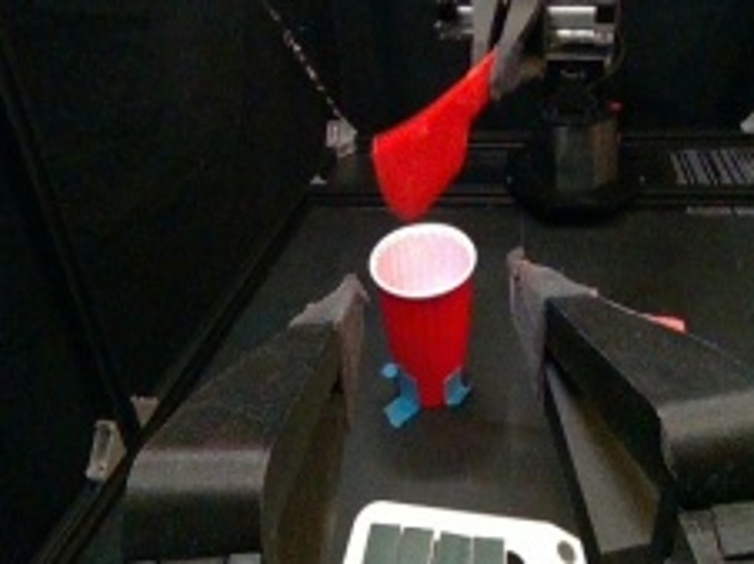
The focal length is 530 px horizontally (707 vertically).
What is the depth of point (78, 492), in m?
0.454
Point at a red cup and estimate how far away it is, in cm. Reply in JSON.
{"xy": [422, 275], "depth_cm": 53.7}
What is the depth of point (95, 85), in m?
0.468
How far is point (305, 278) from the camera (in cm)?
68.8
